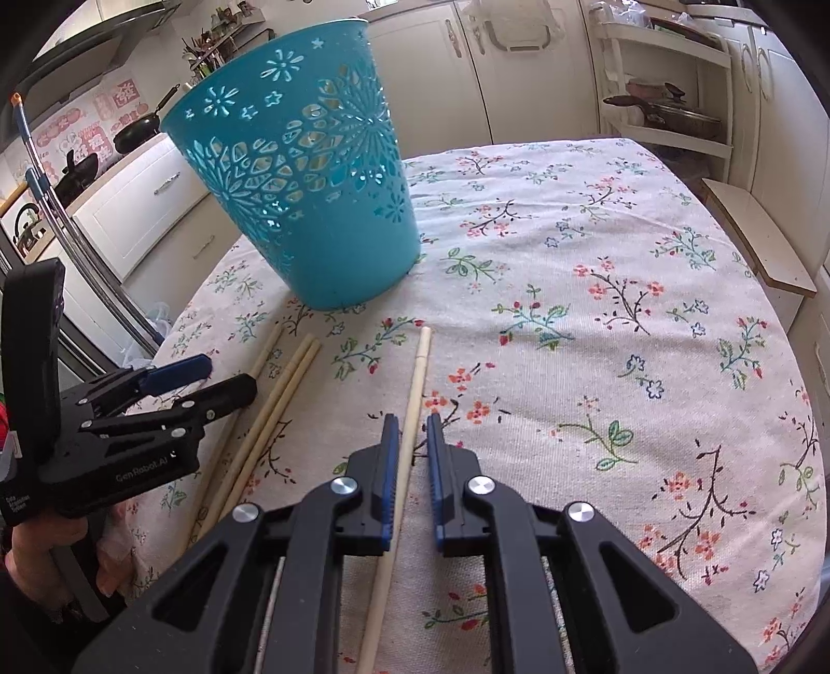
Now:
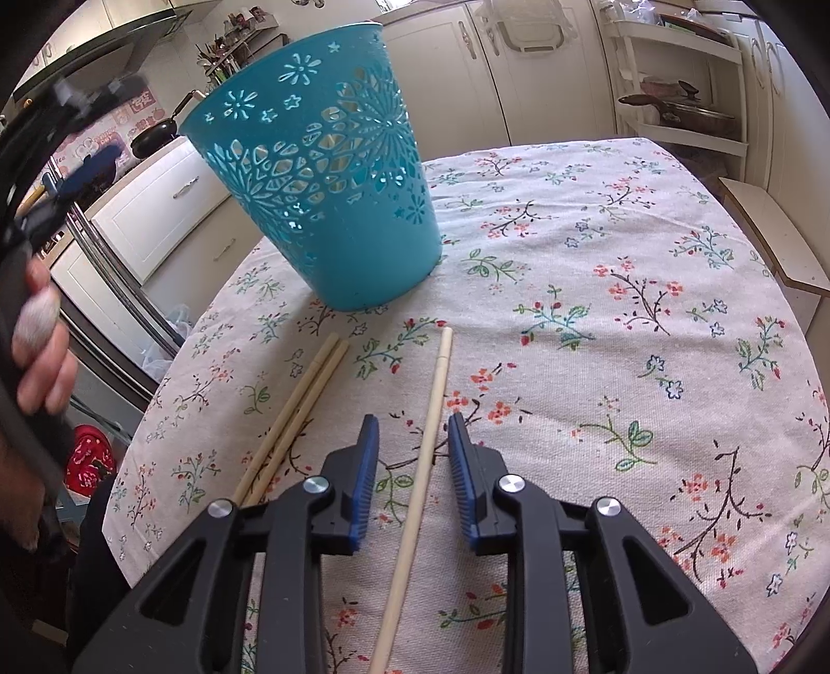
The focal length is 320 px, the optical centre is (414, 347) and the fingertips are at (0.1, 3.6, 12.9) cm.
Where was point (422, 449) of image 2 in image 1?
[401, 449]
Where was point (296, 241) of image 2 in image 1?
[274, 240]
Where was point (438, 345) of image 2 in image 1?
[416, 345]
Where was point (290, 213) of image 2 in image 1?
[268, 211]
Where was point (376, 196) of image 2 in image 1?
[356, 194]
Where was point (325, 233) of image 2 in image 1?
[303, 232]
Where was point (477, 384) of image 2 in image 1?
[455, 384]
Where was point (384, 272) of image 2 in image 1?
[362, 271]
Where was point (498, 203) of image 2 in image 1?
[478, 202]
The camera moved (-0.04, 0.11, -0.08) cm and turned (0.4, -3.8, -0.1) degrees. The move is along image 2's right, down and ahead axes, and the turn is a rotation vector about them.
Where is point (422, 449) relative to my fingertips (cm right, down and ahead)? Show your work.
Same point in image 1: (401, 449)
Lens distortion: small
With the camera's turn undone = (401, 449) rotated by (-0.4, 3.8, 0.1) degrees = (422, 451)
Disparity in y = 451 − 449 = 2 px, too small to triangulate
Estimated depth ≈ 12.8 cm
Right of the camera = (x − centre x) × depth / focal length = (422 − 414) × 12.8 / 320 = 0.3 cm
Down from the camera = (y − centre y) × depth / focal length = (449 − 347) × 12.8 / 320 = 4.1 cm
From the fingertips = (right, down, depth) − fingertips = (0.3, 4.1, 12.8) − (0.1, 3.6, 12.9) = (0.2, 0.5, -0.1) cm
Between the fingers? yes
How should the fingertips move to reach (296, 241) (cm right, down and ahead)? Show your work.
Same point in image 1: (274, 240)
Lens distortion: too large to triangulate
Estimated depth ≈ 16.0 cm
Right of the camera ≈ -6.5 cm
Down from the camera ≈ -5.8 cm
From the fingertips = (right, down, depth) − fingertips = (-6.5, -5.8, 16.0) − (0.1, 3.6, 12.9) = (-6.6, -9.4, 3.1) cm
Between the fingers? no
